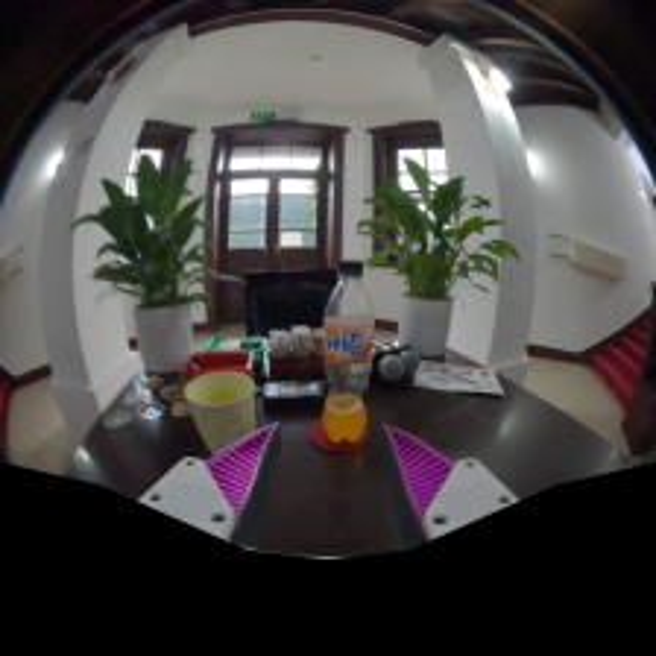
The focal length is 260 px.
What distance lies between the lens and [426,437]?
340 mm

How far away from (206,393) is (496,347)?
133.3 cm

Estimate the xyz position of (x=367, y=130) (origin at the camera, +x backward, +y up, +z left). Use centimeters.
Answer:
(-279.7, 278.7, -53.7)

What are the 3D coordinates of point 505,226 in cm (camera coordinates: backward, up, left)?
(-98.9, 50.4, -88.7)

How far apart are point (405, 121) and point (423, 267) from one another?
3.361 metres

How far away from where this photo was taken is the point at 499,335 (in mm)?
1125

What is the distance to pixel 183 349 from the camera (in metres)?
0.532

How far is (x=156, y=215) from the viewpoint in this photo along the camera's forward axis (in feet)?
1.455

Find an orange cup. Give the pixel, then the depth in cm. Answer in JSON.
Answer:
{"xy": [344, 420], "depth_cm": 32.2}

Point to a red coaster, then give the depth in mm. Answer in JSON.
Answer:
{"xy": [320, 437], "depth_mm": 339}

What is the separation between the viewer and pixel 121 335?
3.644ft

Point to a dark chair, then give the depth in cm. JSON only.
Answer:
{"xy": [288, 297], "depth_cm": 100.7}

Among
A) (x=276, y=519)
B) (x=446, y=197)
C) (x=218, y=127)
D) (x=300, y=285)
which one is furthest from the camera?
(x=218, y=127)

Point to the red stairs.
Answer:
(625, 352)

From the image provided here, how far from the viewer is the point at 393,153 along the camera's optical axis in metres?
2.971

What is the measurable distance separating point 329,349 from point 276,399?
170mm

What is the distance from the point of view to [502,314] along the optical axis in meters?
1.097

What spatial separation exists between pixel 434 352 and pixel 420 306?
0.463 feet

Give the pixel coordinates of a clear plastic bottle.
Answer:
(349,323)

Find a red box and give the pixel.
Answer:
(215, 364)

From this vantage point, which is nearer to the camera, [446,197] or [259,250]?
[446,197]

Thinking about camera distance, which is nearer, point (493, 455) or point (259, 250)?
point (493, 455)

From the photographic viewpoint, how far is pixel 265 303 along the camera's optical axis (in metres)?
1.020
